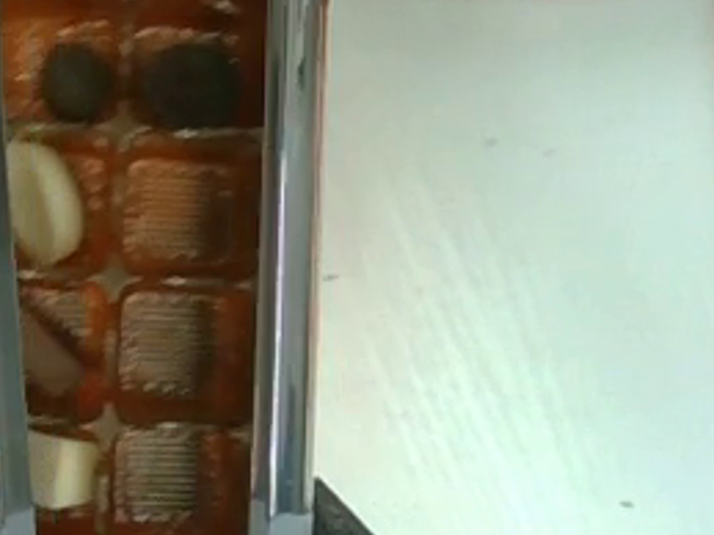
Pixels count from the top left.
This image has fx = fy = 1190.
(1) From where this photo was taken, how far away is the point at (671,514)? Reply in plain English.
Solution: It's about 42.8 cm away.
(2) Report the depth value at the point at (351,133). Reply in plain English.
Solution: That's 40.1 cm.
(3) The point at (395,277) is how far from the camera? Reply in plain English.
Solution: I'd say 40.5 cm.
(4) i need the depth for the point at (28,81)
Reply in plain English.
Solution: Somewhere near 36.0 cm.
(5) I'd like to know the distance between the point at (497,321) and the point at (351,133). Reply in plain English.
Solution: Close to 8.0 cm.
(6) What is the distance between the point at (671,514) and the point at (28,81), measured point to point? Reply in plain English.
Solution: Around 26.1 cm, point to point.
